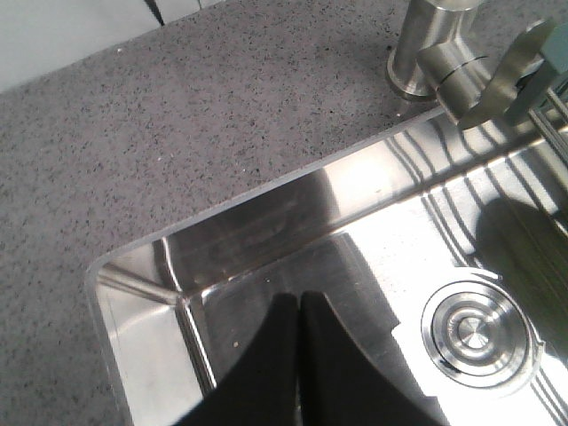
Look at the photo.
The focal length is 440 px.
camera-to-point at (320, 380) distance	7.1 centimeters.
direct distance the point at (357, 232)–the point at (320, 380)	44.2 centimeters.
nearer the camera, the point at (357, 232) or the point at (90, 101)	The point at (90, 101).
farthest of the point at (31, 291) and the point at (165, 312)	The point at (165, 312).
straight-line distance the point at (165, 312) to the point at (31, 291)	13.4 centimeters.
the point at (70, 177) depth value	34.0 centimeters.
